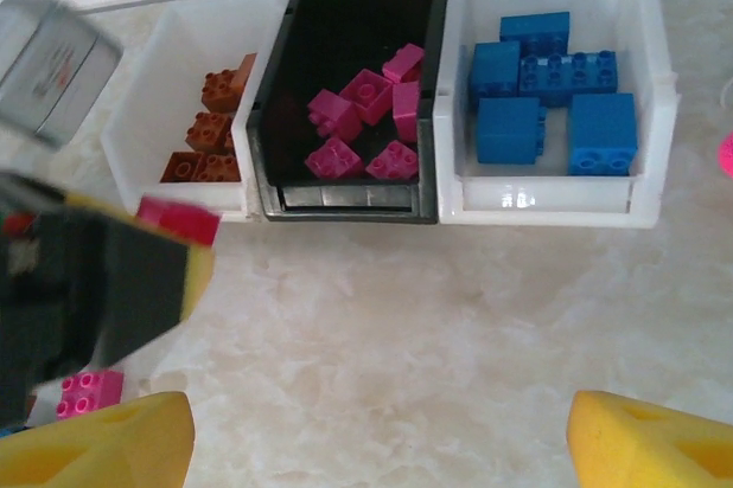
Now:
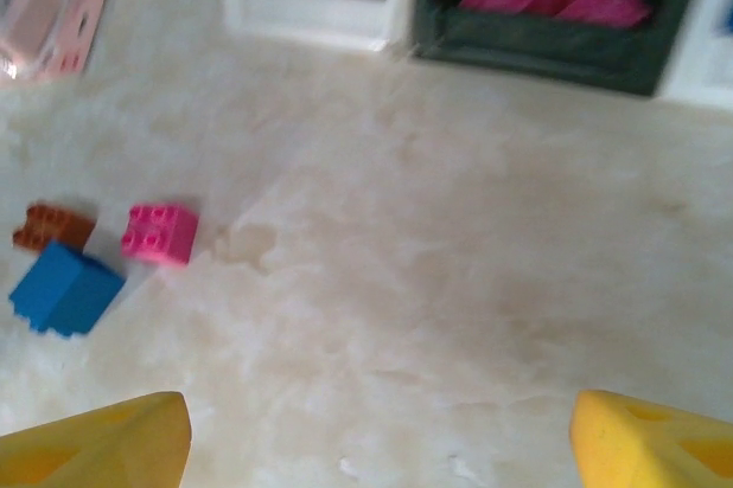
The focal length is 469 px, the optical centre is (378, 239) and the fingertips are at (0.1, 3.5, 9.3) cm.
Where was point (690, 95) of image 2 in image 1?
[460, 217]
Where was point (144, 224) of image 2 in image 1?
[75, 390]
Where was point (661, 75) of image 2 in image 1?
[438, 208]
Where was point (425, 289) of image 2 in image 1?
[305, 398]
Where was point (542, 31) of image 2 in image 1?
[352, 190]
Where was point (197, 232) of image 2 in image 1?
[123, 388]
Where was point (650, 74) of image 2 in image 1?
[430, 208]
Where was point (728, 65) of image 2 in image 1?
[474, 196]
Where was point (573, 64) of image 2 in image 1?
[379, 209]
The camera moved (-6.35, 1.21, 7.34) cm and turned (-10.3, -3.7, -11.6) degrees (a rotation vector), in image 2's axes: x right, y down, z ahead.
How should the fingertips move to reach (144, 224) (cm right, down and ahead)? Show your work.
Match in image 1: (75, 390)
Lens distortion: too large to triangulate
Depth ≈ 25.9 cm
Right of the camera ≈ -13.1 cm
Down from the camera ≈ -0.8 cm
From the fingertips = (right, down, depth) − fingertips = (-13.1, -0.8, 25.9) − (0.1, 3.5, 9.3) = (-13.2, -4.3, 16.6) cm
Between the fingers? no
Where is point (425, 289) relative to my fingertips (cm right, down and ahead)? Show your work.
Match in image 1: (305, 398)
Lens distortion: small
Corrected for the turn = (305, 398) rotated by (10.3, 3.7, 11.6) degrees = (317, 294)
Shift in x = 317 − 425 = -108 px
Pixels from centre = 317 − 378 = -61 px
Depth = (focal length × move right − pixels from centre × move ahead) ÷ shift = (469 × (-6.35) − (-61) × 7.34) ÷ (-108) = (-2978.15 − (-447.74)) ÷ (-108) = -2530.41 ÷ (-108) = 23.4 cm
Right of the camera = (x − centre x) × depth ÷ focal length = (425 − 378) × 23.4 ÷ 469 = 2.3 cm
Down from the camera = (y − centre y) × depth ÷ focal length = (289 − 239) × 23.4 ÷ 469 = 2.5 cm
From the fingertips = (right, down, depth) − fingertips = (2.3, 2.5, 23.4) − (0.1, 3.5, 9.3) = (2.2, -1.0, 14.1) cm
Between the fingers? no
